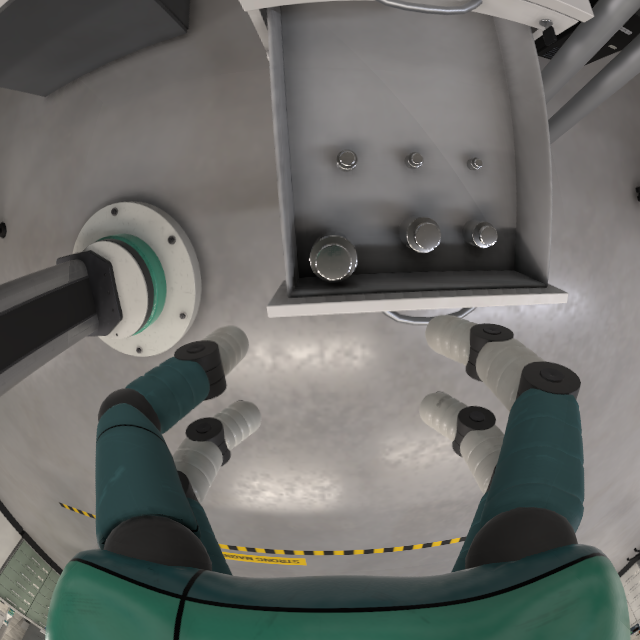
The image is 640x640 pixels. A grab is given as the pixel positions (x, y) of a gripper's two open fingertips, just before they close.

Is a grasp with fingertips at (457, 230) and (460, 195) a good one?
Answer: No

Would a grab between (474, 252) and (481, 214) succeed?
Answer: Yes

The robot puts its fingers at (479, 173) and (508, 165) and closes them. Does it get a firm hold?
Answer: No

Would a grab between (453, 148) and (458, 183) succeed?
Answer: No

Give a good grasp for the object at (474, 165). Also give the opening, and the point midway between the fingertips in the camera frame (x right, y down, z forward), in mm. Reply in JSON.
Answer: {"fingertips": [[456, 169], [486, 159]], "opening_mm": 59, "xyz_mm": [236, -241, 420]}

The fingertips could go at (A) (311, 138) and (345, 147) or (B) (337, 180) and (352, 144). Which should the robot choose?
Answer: B

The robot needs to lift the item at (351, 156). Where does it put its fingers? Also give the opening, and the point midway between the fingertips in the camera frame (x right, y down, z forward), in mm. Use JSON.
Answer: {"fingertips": [[328, 158], [362, 167]], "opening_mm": 51, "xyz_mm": [37, -228, 427]}

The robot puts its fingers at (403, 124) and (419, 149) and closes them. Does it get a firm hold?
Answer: No

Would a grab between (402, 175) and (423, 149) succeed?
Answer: Yes

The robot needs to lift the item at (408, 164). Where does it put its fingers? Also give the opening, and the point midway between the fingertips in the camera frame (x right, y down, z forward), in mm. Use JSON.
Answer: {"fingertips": [[403, 148], [419, 174]], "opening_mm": 46, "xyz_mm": [136, -235, 425]}

